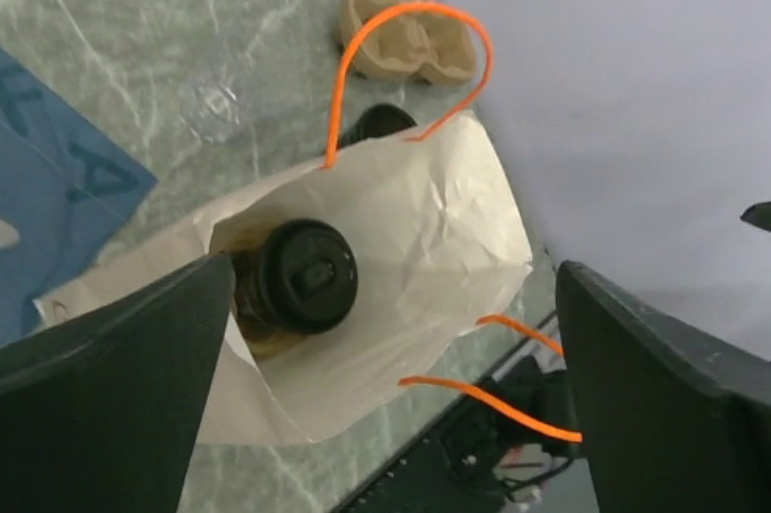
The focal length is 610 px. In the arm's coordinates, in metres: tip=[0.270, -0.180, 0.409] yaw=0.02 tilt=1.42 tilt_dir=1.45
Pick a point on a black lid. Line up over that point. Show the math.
Black lid: pixel (309, 278)
Spot straight below the gripper: (13, 417)
Error right in the image ≈ 0.145 m
Error up in the image ≈ 0.105 m
Image right, in the arm's axes = (cos(yaw), sin(yaw)) = (cos(0.02), sin(0.02)) = (1.000, 0.020)
Image up, in the arm's axes = (-sin(yaw), cos(yaw)) = (-0.020, 1.000)
Move = error right · image right + error up · image up = 0.145 · (1.000, 0.020) + 0.105 · (-0.020, 1.000) = (0.143, 0.108) m
Goal = tip + move = (0.270, -0.180) + (0.143, 0.108) = (0.413, -0.072) m
Distance to move = √(0.143² + 0.108²) = 0.179 m
Lined up before the move (within 0.02 m)? 0.179 ≥ 0.02, so no
